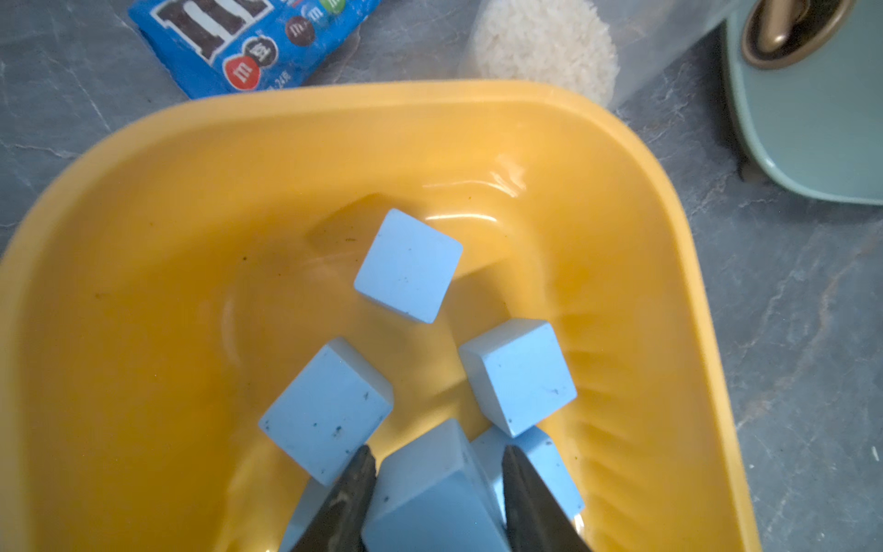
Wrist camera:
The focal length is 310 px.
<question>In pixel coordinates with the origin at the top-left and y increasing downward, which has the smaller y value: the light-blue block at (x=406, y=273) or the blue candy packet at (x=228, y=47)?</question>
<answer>the blue candy packet</answer>
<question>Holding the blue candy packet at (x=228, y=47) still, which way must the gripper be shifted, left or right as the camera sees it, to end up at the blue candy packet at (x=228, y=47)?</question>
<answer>left</answer>
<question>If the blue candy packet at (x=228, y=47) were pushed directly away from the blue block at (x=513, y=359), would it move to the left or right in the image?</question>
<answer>left</answer>
